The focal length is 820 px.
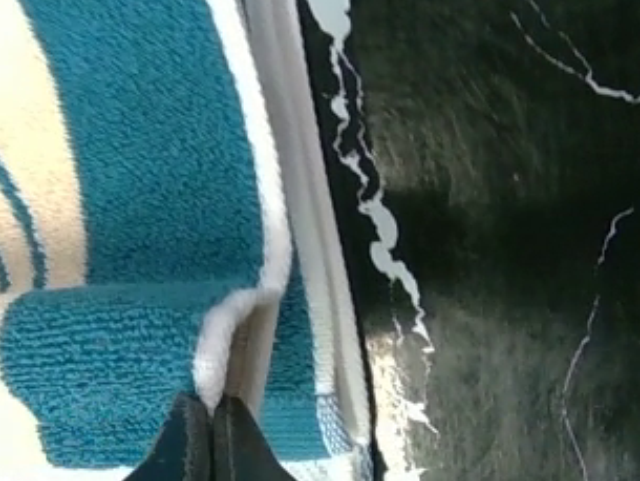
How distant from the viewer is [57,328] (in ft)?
0.53

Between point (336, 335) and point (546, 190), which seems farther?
point (336, 335)

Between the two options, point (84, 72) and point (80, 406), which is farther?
point (84, 72)

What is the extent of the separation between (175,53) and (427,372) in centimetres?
9.0

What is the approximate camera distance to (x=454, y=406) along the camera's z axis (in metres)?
0.19

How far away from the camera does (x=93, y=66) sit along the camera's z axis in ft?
0.60

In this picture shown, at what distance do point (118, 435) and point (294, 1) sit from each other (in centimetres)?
9.9

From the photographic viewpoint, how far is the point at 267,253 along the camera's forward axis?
0.17 metres

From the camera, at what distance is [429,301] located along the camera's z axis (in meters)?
0.18

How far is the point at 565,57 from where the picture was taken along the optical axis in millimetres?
164

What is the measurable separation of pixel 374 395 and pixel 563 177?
0.217ft

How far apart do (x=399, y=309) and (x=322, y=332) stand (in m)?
0.02

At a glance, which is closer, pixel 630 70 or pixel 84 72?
pixel 630 70

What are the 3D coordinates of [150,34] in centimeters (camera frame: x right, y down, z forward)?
(-3.6, -4.3, 17.4)

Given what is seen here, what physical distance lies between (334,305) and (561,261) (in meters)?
0.05

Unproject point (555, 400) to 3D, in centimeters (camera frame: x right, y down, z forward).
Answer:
(5.0, 3.4, 17.9)

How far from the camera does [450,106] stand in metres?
0.17

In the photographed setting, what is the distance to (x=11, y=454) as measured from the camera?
173mm

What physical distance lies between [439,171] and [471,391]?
5.0 cm

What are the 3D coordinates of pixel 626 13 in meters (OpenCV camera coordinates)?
(0.054, -0.040, 0.158)

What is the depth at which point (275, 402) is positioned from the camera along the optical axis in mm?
191
